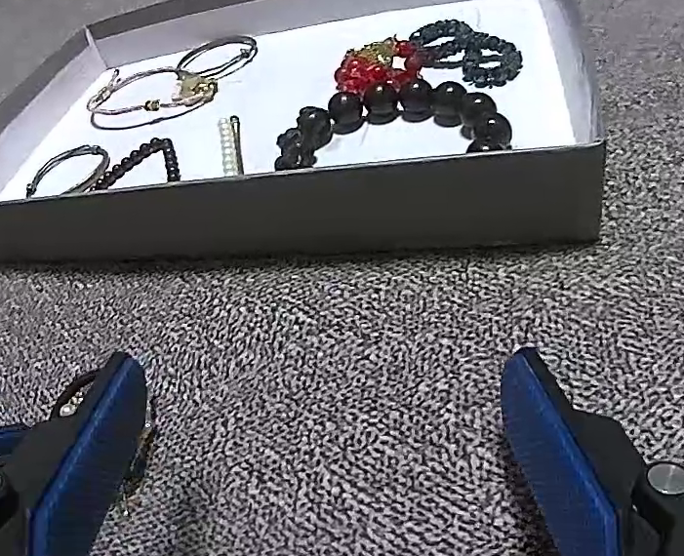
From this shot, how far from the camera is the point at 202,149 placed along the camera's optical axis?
0.265 meters

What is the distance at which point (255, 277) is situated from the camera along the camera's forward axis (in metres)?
0.197

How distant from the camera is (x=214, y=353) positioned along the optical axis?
0.177 m

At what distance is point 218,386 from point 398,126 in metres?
0.128

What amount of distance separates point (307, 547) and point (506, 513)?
0.045 m

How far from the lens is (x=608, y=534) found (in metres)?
0.071

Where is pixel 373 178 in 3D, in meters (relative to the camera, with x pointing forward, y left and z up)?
(0.169, -0.009, 0.028)

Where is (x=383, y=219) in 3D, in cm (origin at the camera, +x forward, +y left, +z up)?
(18.0, -1.3, 1.7)

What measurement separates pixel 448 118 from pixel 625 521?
0.187 m

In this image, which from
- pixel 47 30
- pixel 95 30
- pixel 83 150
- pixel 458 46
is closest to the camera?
pixel 458 46

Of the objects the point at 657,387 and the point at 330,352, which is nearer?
the point at 657,387

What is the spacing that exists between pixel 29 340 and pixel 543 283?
17.7 cm

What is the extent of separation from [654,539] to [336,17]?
0.316m

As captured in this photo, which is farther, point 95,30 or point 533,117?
point 95,30

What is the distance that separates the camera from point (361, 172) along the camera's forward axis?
167 mm

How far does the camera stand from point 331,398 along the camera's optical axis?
15.7 cm

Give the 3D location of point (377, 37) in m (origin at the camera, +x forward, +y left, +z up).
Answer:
(0.297, -0.019, 0.125)

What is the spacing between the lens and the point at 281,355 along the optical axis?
17.1 centimetres

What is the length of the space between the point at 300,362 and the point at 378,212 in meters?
0.050

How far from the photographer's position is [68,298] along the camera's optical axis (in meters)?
0.212

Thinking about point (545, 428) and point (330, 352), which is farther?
point (330, 352)

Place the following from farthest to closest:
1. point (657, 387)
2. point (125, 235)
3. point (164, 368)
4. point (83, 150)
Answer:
1. point (83, 150)
2. point (125, 235)
3. point (164, 368)
4. point (657, 387)

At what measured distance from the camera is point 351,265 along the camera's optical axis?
0.189 m
